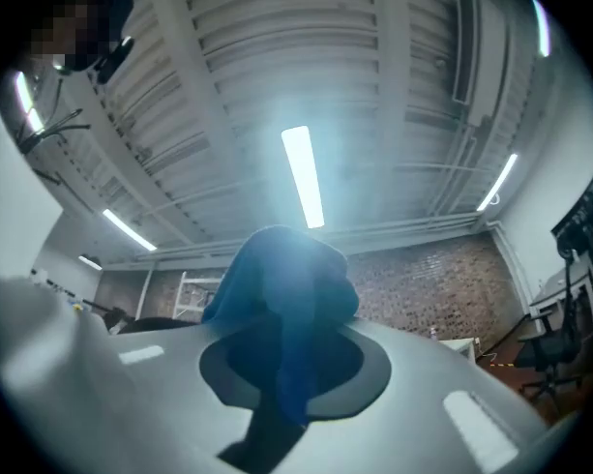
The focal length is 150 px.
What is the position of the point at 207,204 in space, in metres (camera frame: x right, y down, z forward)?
(-1.463, -0.534, 2.170)

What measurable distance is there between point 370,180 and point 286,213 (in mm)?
1355

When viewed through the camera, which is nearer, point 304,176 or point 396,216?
point 304,176

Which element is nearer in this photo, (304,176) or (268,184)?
(304,176)

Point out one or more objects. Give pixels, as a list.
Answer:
- blue cloth [283, 291]

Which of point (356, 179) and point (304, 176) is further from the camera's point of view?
point (356, 179)

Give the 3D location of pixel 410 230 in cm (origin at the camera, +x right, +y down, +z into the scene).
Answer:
(193.9, -11.0, 210.8)

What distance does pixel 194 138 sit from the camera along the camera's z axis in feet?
4.316

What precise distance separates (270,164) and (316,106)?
2.771 feet

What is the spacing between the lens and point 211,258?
9.352 feet

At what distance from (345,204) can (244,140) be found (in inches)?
65.97

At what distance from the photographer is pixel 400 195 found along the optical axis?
2002 millimetres

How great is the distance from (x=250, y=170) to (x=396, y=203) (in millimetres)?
2307

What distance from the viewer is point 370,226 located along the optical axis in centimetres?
207.9

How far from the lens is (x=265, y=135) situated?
1.393m

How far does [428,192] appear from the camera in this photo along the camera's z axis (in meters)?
1.864

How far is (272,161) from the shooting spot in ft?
5.409

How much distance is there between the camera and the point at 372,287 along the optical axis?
198.3cm
